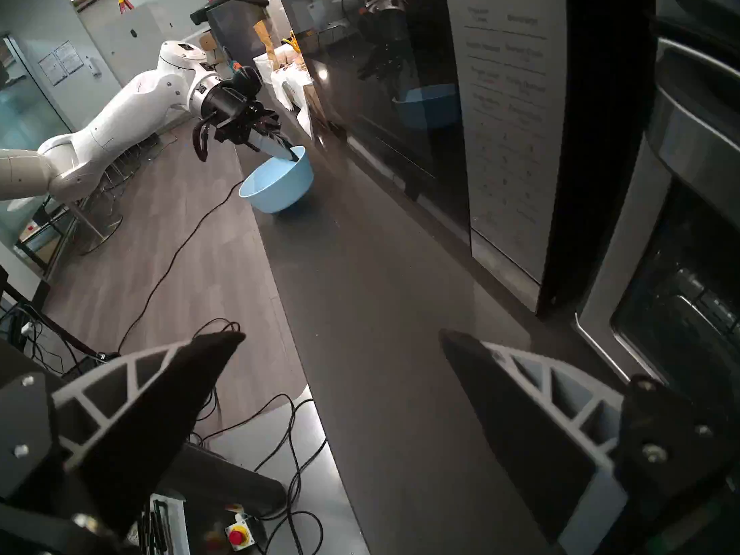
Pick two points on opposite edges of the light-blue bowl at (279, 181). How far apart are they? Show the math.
True size ~ 10.7 cm
Opposite edges: (249, 202), (309, 162)
Size in the image = sqrt((309 - 249)**2 + (202 - 162)**2) = 72 px
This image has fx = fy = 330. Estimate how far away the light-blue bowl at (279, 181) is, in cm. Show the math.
Depth = focal length * true size / size in the image = 330 * 10.7 / 72 = 49.0 cm
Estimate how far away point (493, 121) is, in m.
0.196
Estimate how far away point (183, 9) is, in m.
3.844
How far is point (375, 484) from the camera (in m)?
0.227
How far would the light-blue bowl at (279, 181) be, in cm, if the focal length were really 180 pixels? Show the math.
Depth = focal length * true size / size in the image = 180 * 10.7 / 72 = 26.7 cm
